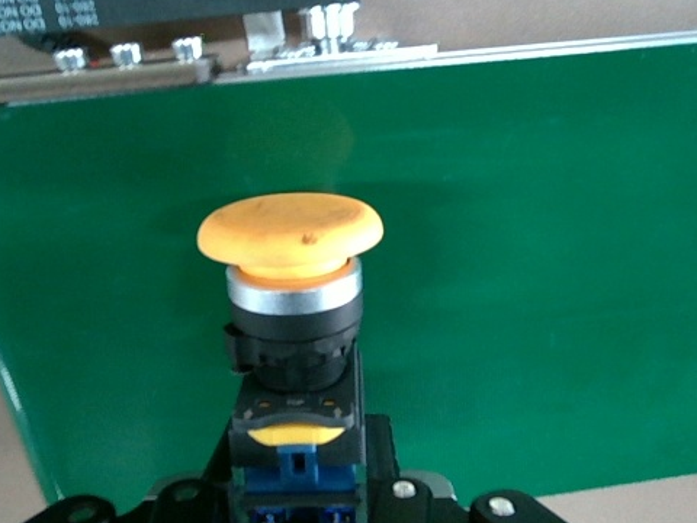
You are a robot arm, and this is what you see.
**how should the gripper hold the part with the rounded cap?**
grip it firmly around the body below the cap, and avoid pushing down on the cap since it could press in like a button.

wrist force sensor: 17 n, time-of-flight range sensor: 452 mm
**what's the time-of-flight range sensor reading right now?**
the time-of-flight range sensor reads 452 mm.

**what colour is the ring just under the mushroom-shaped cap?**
it's silver.

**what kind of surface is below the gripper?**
it's a smooth, slightly shiny green surface that looks like a conveyor belt.

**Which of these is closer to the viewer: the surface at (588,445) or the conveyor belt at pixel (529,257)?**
the conveyor belt at pixel (529,257)

